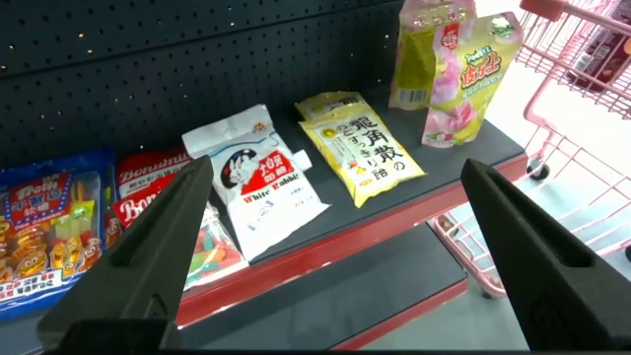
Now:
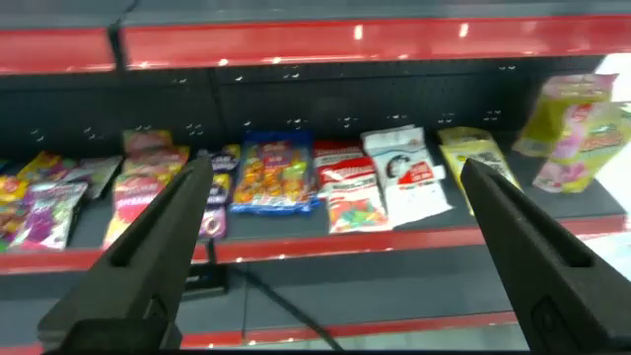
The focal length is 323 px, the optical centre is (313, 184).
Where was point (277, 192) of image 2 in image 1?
[38, 267]
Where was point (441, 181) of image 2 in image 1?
[305, 173]
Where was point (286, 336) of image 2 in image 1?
out of view
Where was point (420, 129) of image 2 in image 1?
[263, 107]
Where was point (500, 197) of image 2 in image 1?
on the gripper
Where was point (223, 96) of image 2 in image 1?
out of view
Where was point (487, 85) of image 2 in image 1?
[336, 30]
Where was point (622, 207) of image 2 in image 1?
[519, 145]
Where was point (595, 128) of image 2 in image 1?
[470, 55]
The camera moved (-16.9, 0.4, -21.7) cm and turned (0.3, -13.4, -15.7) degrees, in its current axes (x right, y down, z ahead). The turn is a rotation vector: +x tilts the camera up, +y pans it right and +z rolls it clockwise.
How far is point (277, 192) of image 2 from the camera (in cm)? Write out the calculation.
Same point in image 1: (38, 267)
Lens distortion: small
With the camera's turn undone = (38, 267) rotated by (-0.3, 13.4, 15.7) degrees = (138, 200)
Shift in x = 138 - 277 = -139 px
Pixels from centre = 138 - 313 = -175 px
Depth = (focal length * move right - pixels from centre * move ahead) / shift = (323 * (-16.9) - (-175) * (-21.7)) / (-139) = (-5458.7 - 3797.5) / (-139) = -9256.2 / (-139) = 66.6 cm
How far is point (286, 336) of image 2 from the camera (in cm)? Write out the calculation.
Same point in image 1: out of view, so can't triangulate
Estimated depth: about 92.3 cm
